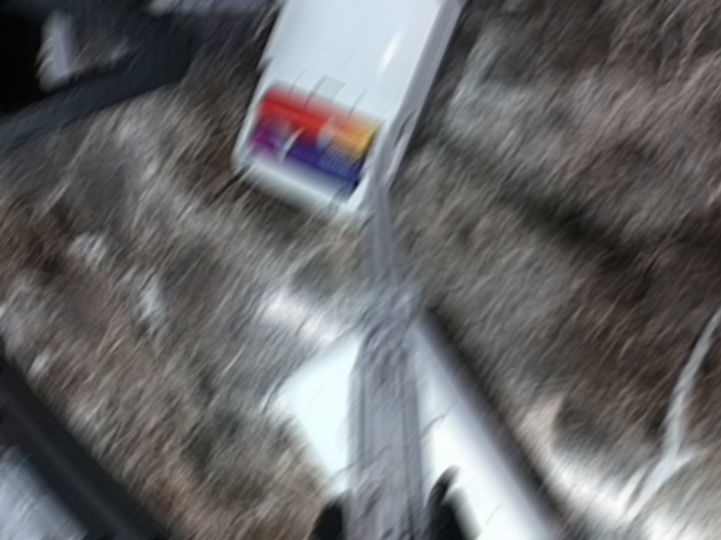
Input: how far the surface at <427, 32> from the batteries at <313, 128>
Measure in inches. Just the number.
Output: 1.8
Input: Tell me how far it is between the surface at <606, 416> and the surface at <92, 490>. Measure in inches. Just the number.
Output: 9.1
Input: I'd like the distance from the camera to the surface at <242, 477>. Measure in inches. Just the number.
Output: 8.5
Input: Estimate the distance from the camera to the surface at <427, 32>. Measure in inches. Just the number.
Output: 6.3
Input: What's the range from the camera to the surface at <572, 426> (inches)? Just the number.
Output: 6.4
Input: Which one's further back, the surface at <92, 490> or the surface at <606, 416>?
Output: surface at <92, 490>
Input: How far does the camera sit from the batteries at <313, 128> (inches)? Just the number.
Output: 7.1
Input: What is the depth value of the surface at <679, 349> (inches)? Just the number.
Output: 5.8
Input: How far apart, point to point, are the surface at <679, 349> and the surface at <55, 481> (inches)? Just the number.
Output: 11.4
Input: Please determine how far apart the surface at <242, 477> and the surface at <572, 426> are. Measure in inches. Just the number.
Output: 4.8
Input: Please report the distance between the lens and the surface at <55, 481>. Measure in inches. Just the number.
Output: 10.8
